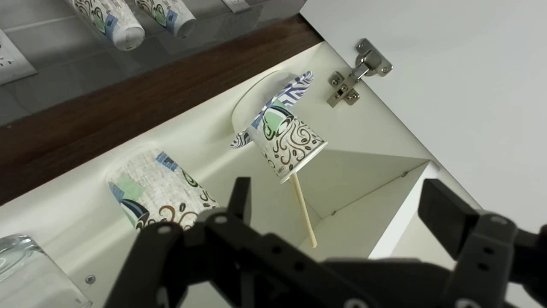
Looking through the camera, the glossy silver metal hinge at (368, 61) is about 43.9 cm away.
The bowl at (258, 100) sits 41.5 cm from the camera.
The picture puts the spot at (285, 250) at a depth of 9.1 cm.
The estimated depth of the paper cup at (290, 141) from the camera is 40.9 cm.
